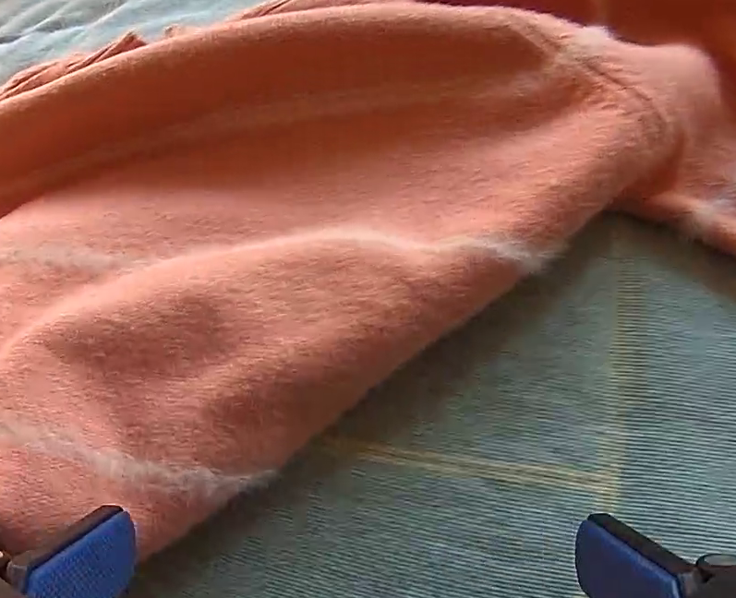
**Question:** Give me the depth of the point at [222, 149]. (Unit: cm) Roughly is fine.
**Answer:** 29 centimeters.

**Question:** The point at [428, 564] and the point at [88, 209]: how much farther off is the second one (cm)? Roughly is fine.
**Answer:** 6 centimeters.

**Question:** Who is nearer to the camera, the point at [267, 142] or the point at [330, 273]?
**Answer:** The point at [330, 273].

